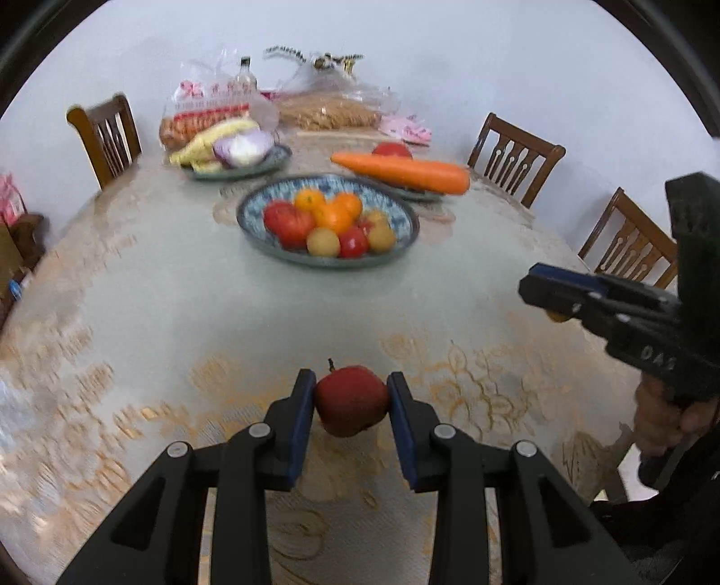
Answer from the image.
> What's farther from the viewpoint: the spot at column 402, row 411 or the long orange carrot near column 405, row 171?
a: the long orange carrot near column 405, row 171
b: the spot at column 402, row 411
a
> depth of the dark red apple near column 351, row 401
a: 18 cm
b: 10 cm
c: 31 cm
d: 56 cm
b
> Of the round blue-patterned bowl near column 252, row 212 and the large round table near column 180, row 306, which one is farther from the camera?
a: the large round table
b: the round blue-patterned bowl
b
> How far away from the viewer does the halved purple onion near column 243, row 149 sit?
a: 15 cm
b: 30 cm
b
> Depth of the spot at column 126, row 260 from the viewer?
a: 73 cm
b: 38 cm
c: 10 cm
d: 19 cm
d
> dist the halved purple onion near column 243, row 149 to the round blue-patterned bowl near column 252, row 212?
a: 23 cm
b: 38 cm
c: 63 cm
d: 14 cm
d
